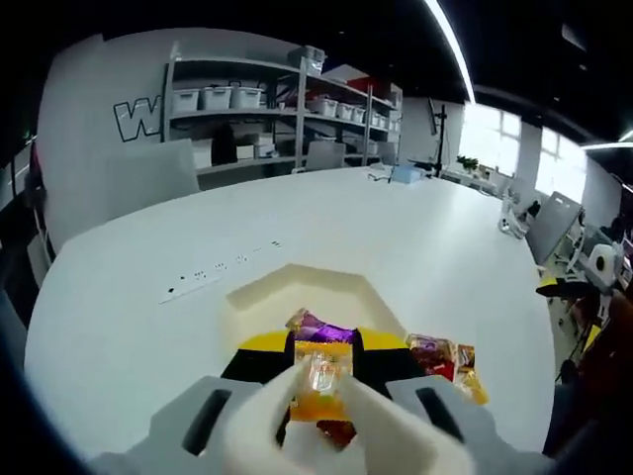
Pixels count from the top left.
From the lens, the white container at [259, 297] is about 265 millimetres away.
The distance from the camera to the purple wrapped snack at [318, 329] is 212 millimetres.
Seen from the camera, the point at [255, 311] lies at a depth of 249 millimetres.
The vector from the purple wrapped snack at [318, 329] to the white table at [415, 237] has a length of 368 millimetres.
The white table at [415, 237] sits 478 millimetres from the camera.
The straight-line distance between the point at [324, 166] and the white container at [259, 297] is 2279 millimetres.
Judging by eye, the point at [338, 107] is 2513 millimetres from the camera.
Along the camera's viewing axis, the point at [486, 332] is 216 millimetres out.
